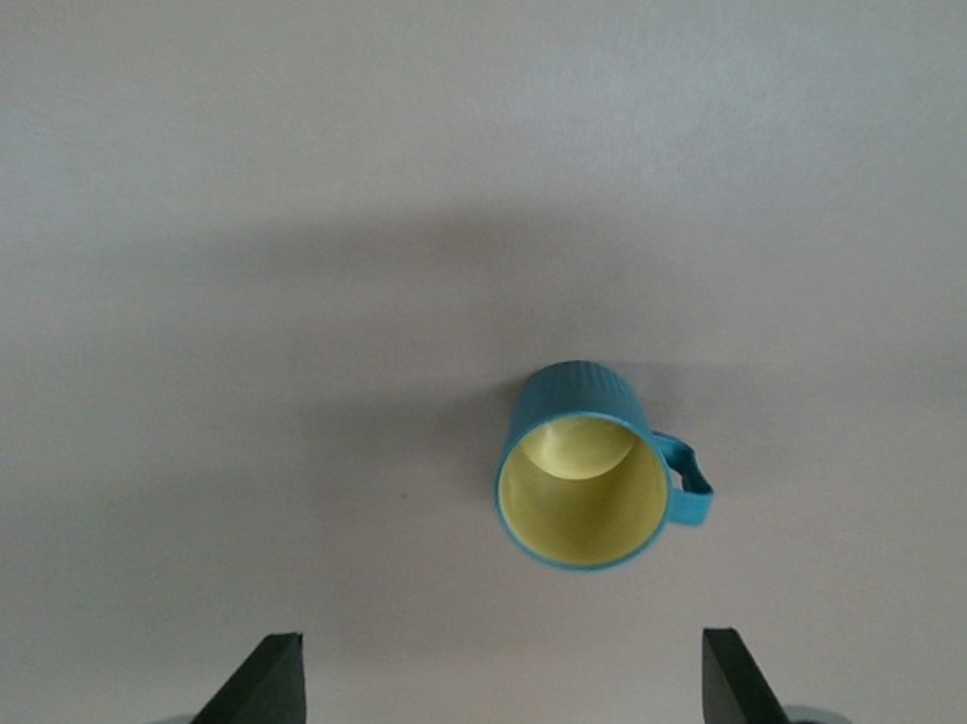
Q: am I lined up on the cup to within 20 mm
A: no
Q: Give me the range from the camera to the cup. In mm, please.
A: 396 mm
